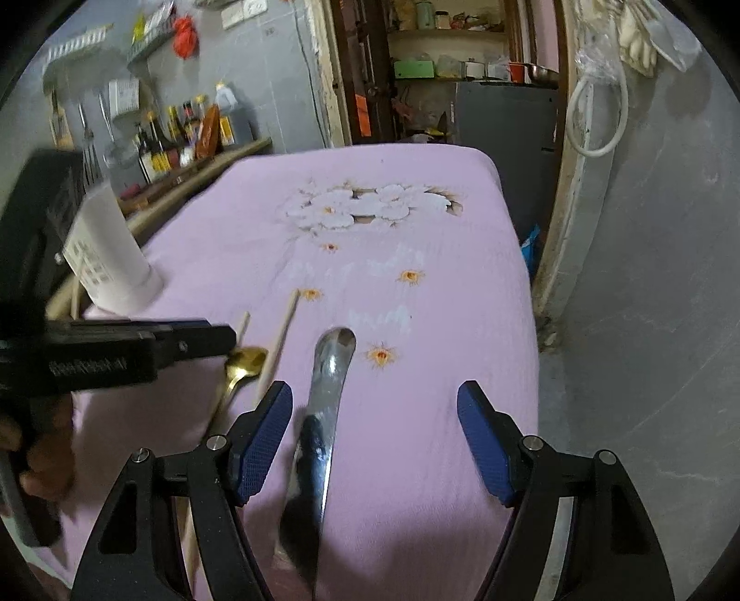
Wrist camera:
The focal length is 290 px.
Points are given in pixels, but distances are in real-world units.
[request] How long would a straight line from the spot at (216, 389) to the spot at (318, 371) be?
[reply] 0.062m
[request] i need the depth for the spot at (556, 360)
[reply] 0.890m
[request] What depth would a depth sensor at the camera report for the spot at (463, 450)?
[reply] 0.108m
[request] what depth is the spot at (345, 454) at
[reply] 0.112m
[request] Compute the depth of the spot at (216, 389) in camera coordinates.
[reply] 0.140m
[request] At what distance from the camera does the spot at (186, 368) appear?
[reply] 0.151m
[request] Between the spot at (186, 368) and the spot at (556, 360), what's the distance?
[reply] 1.102m
